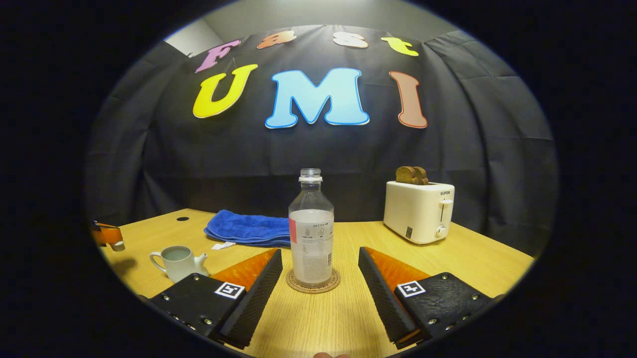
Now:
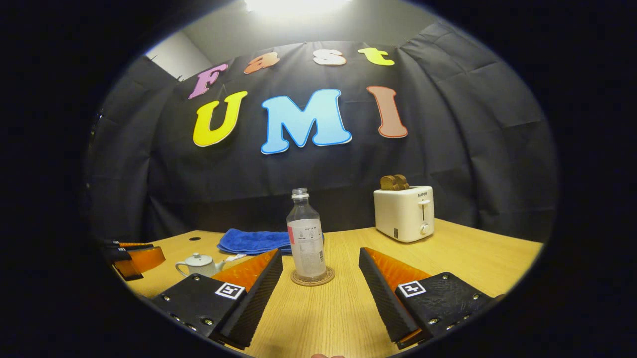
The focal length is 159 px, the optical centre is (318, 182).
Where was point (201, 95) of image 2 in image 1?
[208, 69]
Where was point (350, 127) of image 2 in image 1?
[368, 108]
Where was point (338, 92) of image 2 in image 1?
[358, 72]
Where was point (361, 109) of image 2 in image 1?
[381, 93]
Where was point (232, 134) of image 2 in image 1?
[234, 106]
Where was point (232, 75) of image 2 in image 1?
[243, 50]
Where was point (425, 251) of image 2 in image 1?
[438, 256]
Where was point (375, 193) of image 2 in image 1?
[388, 184]
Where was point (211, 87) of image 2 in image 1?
[220, 61]
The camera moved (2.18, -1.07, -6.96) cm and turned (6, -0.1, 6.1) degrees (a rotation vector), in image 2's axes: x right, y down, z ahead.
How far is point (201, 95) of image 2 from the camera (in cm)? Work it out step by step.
Match in image 1: (208, 69)
Lens distortion: too large to triangulate
Depth ≈ 67.3 cm
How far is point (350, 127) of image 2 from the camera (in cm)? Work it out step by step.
Match in image 1: (368, 108)
Lens distortion: too large to triangulate
Depth ≈ 59.7 cm
